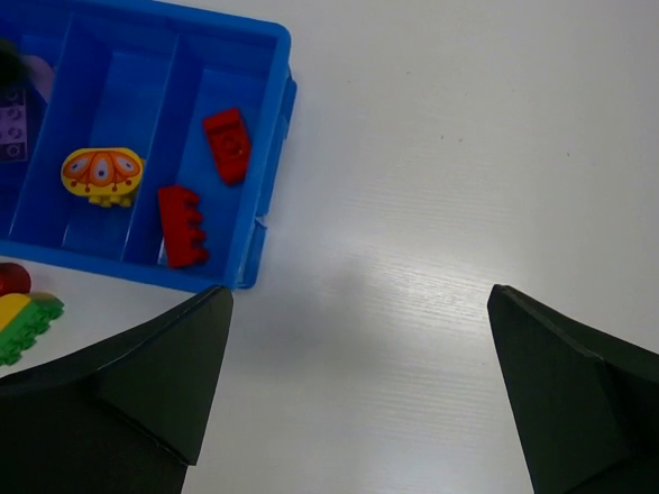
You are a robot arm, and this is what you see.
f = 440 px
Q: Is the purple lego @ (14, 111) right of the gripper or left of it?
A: left
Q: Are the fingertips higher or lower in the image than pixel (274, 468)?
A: higher
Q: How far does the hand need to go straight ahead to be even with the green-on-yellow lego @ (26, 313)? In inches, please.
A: ~3.7 inches
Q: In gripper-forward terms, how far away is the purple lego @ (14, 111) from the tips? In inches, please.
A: ~9.2 inches
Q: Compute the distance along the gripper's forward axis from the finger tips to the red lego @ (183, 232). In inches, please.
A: ~5.7 inches
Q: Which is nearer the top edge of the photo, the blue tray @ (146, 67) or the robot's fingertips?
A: the blue tray @ (146, 67)
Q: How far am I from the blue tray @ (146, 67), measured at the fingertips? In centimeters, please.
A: ~35.0 centimeters
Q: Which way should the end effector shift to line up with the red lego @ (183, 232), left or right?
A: left
